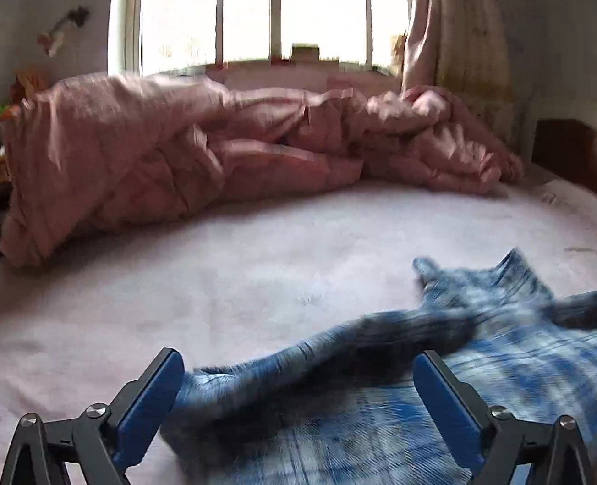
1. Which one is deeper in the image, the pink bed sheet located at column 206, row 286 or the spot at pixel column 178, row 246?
The farther one is the spot at pixel column 178, row 246.
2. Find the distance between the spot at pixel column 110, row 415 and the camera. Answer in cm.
6 cm or so.
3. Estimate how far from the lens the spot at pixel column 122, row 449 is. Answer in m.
Maybe 0.05 m.
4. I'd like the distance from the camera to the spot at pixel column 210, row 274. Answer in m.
Around 0.30 m.
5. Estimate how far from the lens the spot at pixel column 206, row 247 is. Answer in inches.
Around 14 in.
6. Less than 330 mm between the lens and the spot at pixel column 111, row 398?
Yes
